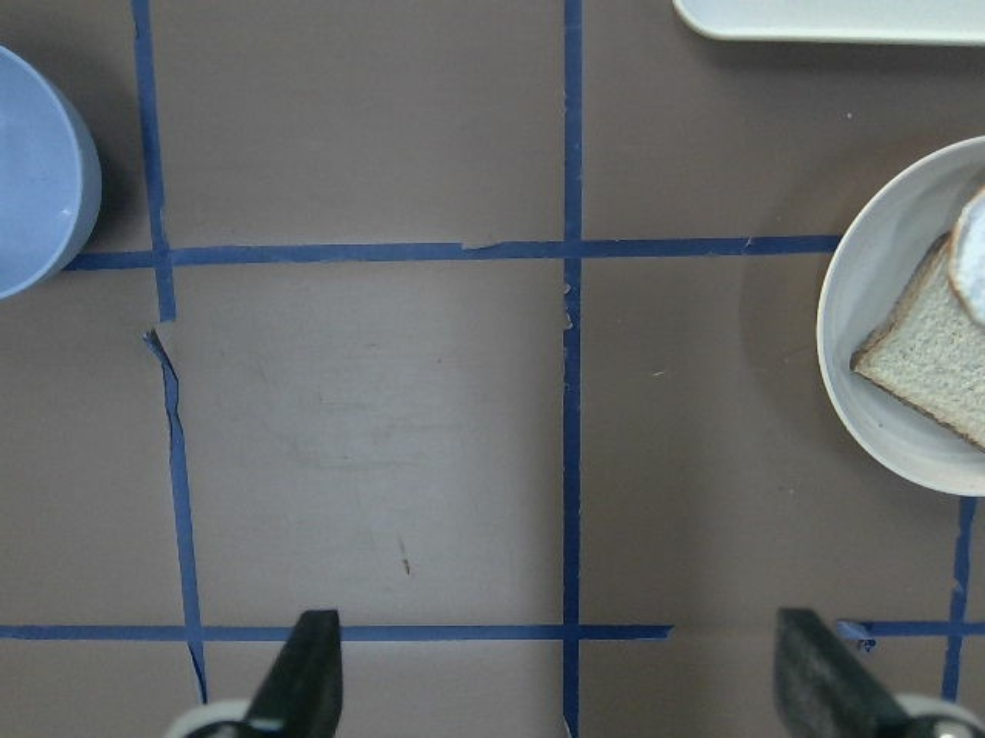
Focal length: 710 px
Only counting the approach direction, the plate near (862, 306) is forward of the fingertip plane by 26.0 cm.
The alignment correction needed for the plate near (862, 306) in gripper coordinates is 19.6 cm to the right and 6.6 cm up.
